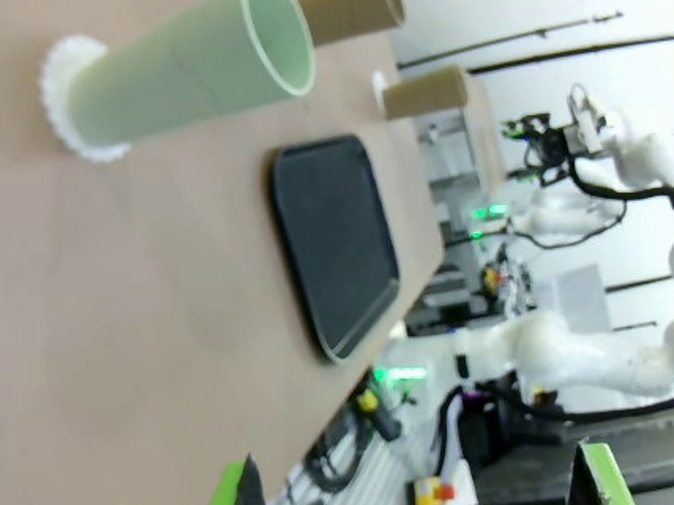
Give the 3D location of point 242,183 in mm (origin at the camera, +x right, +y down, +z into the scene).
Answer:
(-96, -69, 573)

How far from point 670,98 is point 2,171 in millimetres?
4469

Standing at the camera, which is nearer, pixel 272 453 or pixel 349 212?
pixel 272 453

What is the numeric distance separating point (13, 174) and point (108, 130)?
3.09 inches

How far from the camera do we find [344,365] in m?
0.705

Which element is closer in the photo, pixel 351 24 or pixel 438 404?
pixel 351 24

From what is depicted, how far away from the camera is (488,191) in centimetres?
250.9

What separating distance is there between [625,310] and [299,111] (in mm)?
3644

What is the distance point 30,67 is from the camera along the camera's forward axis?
34.3 centimetres

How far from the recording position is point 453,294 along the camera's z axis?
2.703 m

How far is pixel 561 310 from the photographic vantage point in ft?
8.464

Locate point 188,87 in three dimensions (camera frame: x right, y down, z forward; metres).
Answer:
(-0.091, -0.101, 0.335)

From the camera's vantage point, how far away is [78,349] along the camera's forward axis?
0.345m

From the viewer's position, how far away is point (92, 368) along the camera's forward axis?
1.156ft

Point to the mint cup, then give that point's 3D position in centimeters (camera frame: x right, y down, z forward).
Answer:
(198, 70), at (-8.3, -10.8, 32.4)

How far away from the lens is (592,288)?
2.541 meters

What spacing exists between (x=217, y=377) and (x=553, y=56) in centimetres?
393.1

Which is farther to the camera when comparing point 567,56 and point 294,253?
point 567,56
